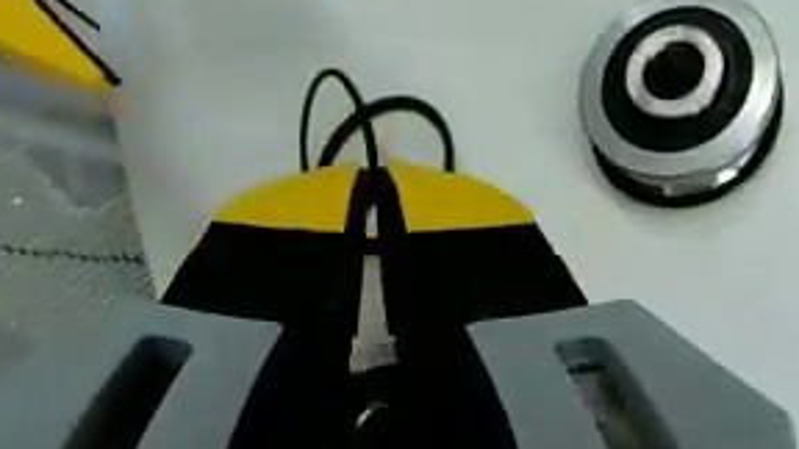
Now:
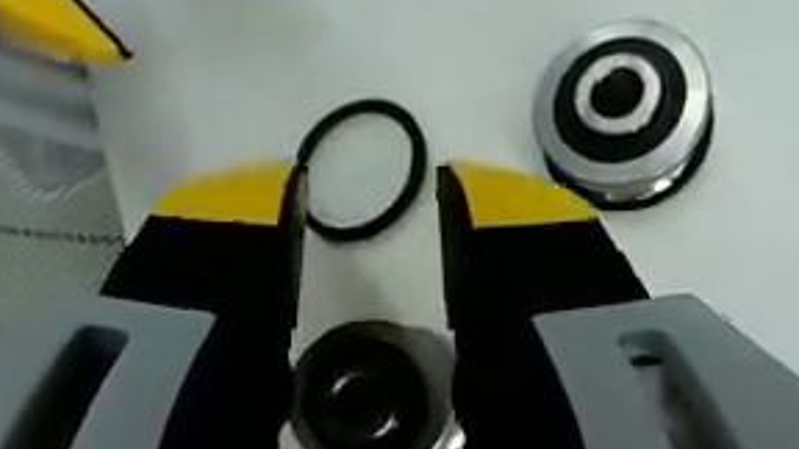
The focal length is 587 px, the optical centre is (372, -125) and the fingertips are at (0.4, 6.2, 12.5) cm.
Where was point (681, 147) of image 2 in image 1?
[749, 129]
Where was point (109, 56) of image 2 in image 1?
[98, 82]
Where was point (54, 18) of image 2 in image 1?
[40, 45]
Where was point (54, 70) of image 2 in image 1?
[70, 92]
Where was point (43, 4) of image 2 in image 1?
[30, 31]
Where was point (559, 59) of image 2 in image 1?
[603, 38]
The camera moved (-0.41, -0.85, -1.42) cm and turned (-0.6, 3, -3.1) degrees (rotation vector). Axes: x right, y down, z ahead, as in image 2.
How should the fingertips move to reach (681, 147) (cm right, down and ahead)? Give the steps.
Same point in image 1: (749, 129)
Lens distortion: large, but it mostly cancels out here
With the camera's turn undone = (749, 129) rotated by (0.6, -3, 3.1) degrees = (692, 133)
Shift in y = 133 − 147 = -14 px
Pixels from centre = 133 − (-125) = 258 px
Depth = (focal length × move down − pixels from centre × move ahead) / shift = (587 × (-0.85) − 258 × (-1.42)) / (-14) = (-498.95 − (-366.36)) / (-14) = -132.59 / (-14) = 9.5 cm
Right of the camera ≈ 6.1 cm
Down from the camera ≈ 5.4 cm
Offset = (right, down, depth) − fingertips = (6.1, 5.4, 9.5) − (0.4, 6.2, 12.5) = (5.7, -0.8, -3.0) cm
Between the fingers? no
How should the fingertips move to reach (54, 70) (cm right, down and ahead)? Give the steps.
Same point in image 1: (70, 92)
Lens distortion: too large to triangulate
Depth ≈ 26.9 cm
Right of the camera ≈ -17.0 cm
Down from the camera ≈ 10.4 cm
Offset = (right, down, depth) − fingertips = (-17.0, 10.4, 26.9) − (0.4, 6.2, 12.5) = (-17.4, 4.2, 14.4) cm
Between the fingers? no
